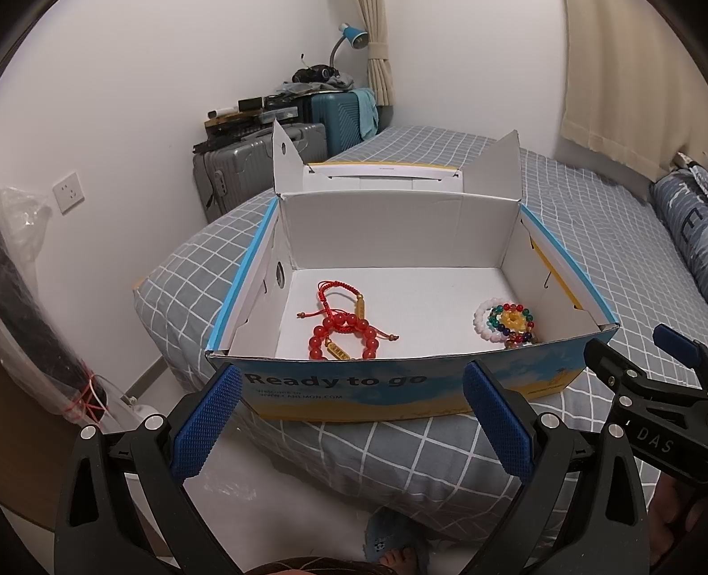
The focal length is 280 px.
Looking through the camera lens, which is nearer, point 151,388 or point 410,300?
point 410,300

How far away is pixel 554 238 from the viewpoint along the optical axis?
0.26m

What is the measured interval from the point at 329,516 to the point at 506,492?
635 millimetres

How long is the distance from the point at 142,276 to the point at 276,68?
3.183 feet

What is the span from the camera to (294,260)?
389 mm

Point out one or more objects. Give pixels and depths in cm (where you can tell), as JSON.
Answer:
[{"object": "red knotted cord bracelet", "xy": [338, 294]}, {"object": "grey suitcase", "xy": [246, 169], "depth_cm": 68.6}, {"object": "teal suitcase", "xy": [336, 116], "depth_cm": 92.0}, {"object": "red bead bracelet", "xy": [342, 339]}, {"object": "open cardboard shoebox", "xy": [336, 391], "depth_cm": 18.7}]

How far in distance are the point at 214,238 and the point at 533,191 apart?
0.93 metres

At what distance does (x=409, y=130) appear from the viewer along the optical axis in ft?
3.72

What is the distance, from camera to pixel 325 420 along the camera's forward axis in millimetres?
236

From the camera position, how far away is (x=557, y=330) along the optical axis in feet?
0.82

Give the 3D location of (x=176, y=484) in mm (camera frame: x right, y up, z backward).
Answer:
(-45, -50, -45)

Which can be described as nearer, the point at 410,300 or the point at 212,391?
the point at 212,391

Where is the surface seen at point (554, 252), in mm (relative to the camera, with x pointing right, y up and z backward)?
(232, 41, -255)

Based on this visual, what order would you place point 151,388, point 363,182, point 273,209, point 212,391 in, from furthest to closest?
1. point 151,388
2. point 363,182
3. point 273,209
4. point 212,391

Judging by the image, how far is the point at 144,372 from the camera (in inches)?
31.20

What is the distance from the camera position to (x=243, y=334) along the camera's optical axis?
0.21 meters

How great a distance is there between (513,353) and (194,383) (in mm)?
414

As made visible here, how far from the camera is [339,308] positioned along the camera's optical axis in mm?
339
